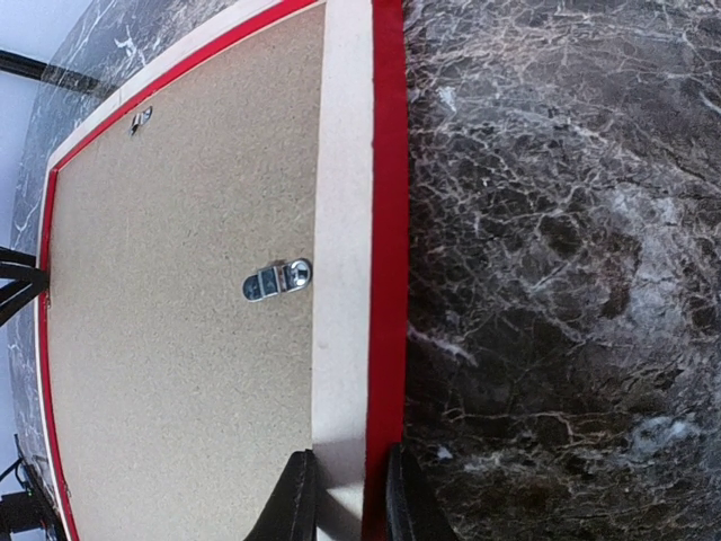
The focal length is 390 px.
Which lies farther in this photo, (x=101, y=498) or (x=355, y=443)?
(x=101, y=498)

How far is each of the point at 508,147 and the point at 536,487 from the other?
0.085 metres

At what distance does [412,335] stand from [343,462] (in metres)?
0.037

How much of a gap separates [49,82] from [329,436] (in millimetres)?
682

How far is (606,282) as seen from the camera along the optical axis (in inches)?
2.89

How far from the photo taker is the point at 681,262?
64 millimetres

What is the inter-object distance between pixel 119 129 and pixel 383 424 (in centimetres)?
20.8

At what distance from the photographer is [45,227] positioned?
259 mm

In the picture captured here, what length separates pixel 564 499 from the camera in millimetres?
73

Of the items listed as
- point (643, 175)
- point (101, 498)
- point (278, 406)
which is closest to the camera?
point (643, 175)

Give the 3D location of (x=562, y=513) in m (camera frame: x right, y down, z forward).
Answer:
(0.053, 0.060, 0.073)

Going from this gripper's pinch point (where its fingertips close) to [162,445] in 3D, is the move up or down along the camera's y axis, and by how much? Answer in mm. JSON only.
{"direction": "down", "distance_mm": 24}

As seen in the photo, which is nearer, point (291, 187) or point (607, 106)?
point (607, 106)

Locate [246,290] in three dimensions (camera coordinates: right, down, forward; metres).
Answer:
(-0.032, 0.006, 0.116)

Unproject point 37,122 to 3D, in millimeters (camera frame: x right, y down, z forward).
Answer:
(-493, -235, 438)

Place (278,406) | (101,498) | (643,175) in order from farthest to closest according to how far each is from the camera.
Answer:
(101,498) > (278,406) > (643,175)

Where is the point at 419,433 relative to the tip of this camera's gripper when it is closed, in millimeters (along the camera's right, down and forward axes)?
(18, -9, 2)

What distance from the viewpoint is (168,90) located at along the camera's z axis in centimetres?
15.7

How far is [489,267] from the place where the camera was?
0.089 m

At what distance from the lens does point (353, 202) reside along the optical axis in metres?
0.089

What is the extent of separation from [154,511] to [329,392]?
0.145m

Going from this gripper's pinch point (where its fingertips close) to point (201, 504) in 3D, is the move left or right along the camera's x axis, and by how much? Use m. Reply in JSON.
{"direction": "left", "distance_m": 0.061}

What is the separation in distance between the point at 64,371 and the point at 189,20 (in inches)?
9.87

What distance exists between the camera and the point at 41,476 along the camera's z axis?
37.5 cm

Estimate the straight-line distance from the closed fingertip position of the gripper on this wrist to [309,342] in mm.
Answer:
36

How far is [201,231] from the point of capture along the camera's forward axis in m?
0.134

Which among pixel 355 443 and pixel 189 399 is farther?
pixel 189 399
